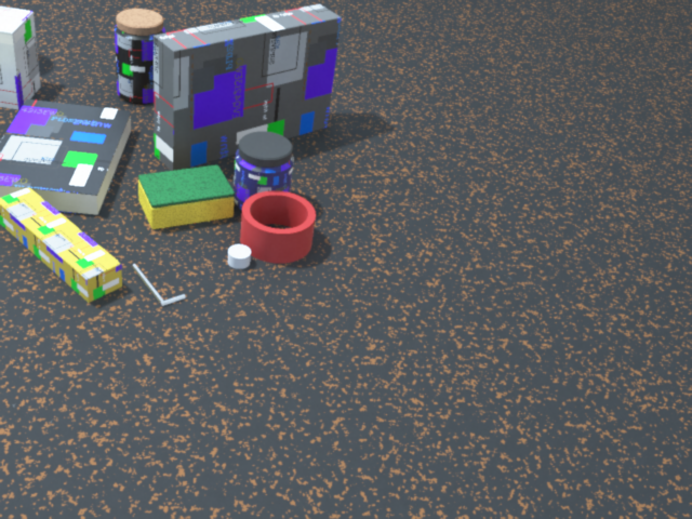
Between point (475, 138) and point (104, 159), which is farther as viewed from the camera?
point (475, 138)

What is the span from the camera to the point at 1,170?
1.112m

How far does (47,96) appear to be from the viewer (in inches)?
52.85

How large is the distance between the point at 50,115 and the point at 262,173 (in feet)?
1.169

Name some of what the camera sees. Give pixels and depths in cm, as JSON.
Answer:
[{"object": "box", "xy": [61, 244], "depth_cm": 100.5}, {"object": "jar", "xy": [262, 165], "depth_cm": 111.1}]

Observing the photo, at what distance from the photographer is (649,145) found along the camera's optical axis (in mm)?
1483

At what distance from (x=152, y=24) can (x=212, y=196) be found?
346 mm

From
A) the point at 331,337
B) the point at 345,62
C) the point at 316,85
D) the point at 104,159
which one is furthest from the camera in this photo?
the point at 345,62

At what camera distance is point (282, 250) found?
107.8 cm

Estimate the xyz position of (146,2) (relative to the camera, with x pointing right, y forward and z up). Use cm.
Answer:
(-39.5, 167.8, 50.9)

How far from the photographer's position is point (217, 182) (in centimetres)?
114.5

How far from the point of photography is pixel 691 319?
1112 mm

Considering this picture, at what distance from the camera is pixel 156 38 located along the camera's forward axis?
113.1 cm

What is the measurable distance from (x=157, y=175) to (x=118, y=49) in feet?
0.955

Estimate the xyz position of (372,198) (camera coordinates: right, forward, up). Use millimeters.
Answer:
(39, 1237, 89)

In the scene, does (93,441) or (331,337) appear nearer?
(93,441)

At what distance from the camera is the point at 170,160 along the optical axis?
1.215 m

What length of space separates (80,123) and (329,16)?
0.397m
